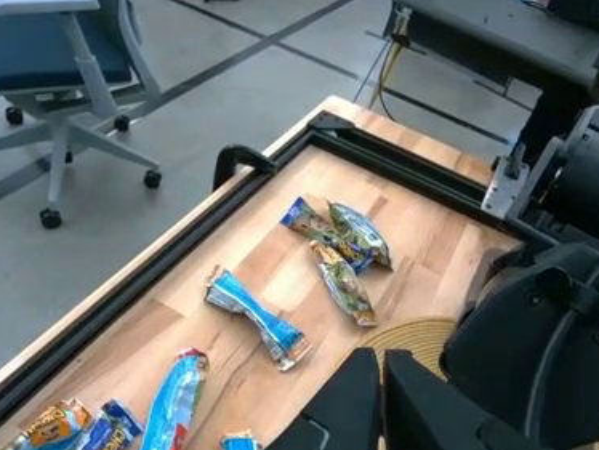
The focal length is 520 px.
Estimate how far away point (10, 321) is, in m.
1.413
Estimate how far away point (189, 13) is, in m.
3.036
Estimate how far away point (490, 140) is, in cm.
288.3
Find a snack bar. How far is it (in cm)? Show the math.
Position in the image: (252, 313)
Endpoints: (212, 277), (292, 352)
Apparent size = √((292 - 212)² + (352 - 277)²) = 110 px
Real size ≈ 11.8 cm
Distance from the camera = focal length · real size / apparent size = 520 · 11.8 / 110 = 55.8 cm
